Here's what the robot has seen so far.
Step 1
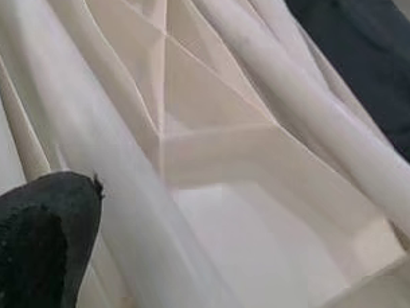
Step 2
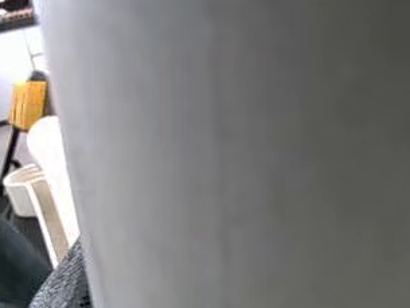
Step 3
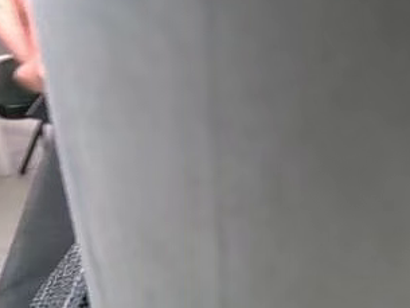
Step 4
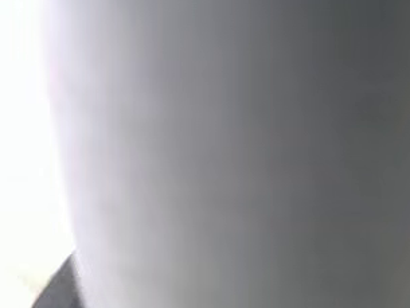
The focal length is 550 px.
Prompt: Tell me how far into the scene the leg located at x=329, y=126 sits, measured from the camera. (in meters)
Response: 0.04m

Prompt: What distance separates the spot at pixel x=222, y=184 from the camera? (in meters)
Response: 0.04m

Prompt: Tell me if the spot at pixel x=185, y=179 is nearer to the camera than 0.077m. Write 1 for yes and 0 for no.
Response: 1

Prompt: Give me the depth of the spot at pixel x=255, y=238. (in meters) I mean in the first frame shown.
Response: 0.33m

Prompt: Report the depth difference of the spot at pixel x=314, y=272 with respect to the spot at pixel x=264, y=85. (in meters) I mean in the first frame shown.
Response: -0.07m

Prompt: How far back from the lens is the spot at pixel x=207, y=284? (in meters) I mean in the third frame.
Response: 0.06m

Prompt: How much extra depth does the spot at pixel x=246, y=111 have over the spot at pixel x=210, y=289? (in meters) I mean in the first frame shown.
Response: 0.17m

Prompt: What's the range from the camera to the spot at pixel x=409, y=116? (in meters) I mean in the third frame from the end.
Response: 0.04m

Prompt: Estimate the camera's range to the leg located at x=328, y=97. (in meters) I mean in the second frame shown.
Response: 0.04m

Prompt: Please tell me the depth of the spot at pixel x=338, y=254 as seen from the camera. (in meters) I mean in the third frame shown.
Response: 0.05m

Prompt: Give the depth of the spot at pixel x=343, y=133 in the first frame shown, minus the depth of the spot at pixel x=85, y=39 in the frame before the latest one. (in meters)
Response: 0.33m

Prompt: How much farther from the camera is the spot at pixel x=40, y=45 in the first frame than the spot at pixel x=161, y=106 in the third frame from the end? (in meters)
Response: 0.22m

